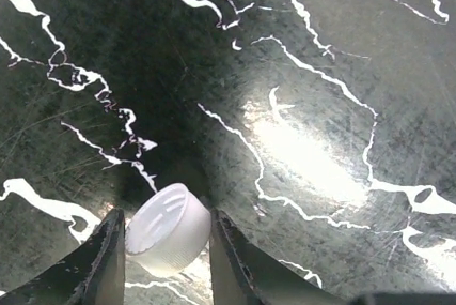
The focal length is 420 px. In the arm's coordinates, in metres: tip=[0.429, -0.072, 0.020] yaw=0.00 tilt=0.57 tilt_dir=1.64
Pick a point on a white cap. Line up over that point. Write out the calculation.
White cap: at (167, 233)
Spot straight below the gripper: (170, 220)
Offset right in the picture ≈ 0.001 m
Offset up in the picture ≈ 0.005 m, after correcting for the viewing angle (in raw pixels, the point is below the landing spot)
Picture right, in the arm's axes = (cos(yaw), sin(yaw)) = (cos(0.00), sin(0.00)) = (1.000, 0.000)
Picture up, in the arm's axes = (-sin(yaw), cos(yaw)) = (0.000, 1.000)
Move = offset right × picture right + offset up × picture up = 0.001 × (1.000, 0.000) + 0.005 × (0.000, 1.000) = (0.001, 0.005) m
Goal = tip + move = (0.429, -0.072) + (0.001, 0.005) = (0.430, -0.067) m
Distance to move = √(0.001² + 0.005²) = 0.005 m
Lined up already (within 0.02 m)? 0.005 < 0.02, so yes
